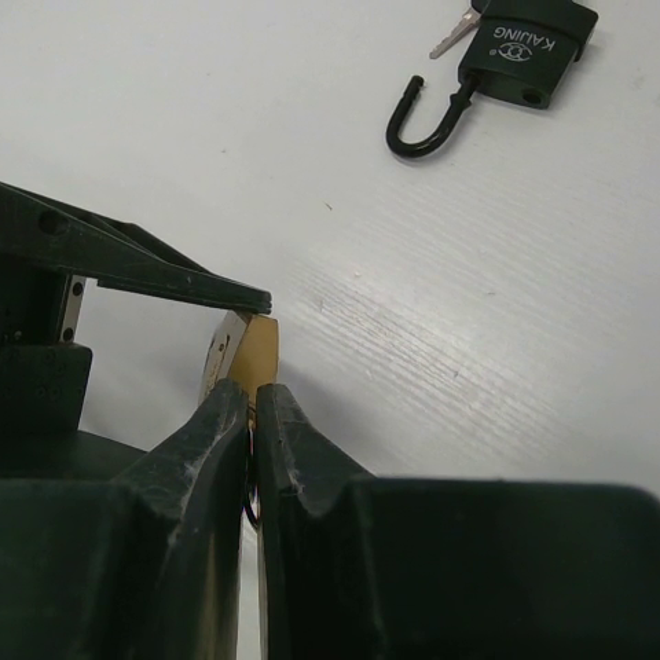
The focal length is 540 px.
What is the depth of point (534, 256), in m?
0.279
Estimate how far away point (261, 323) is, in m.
0.172
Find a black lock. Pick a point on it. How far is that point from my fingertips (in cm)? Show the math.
Where the fingertips would meet: pixel (251, 393), depth ≈ 14.9 cm
Black lock: pixel (525, 47), depth ≈ 28.2 cm
Forward = object depth − fingertip depth = 28.2 − 14.9 = 13.3 cm
Right of the fingertips ≈ 14.3 cm
Down from the fingertips ≈ -16.6 cm
Distance = √(forward² + right² + down²) = √(13.3² + 14.3² + (-16.6)²) = 25.6 cm
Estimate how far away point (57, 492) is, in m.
0.033
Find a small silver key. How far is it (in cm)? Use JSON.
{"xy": [439, 48], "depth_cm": 32.8}
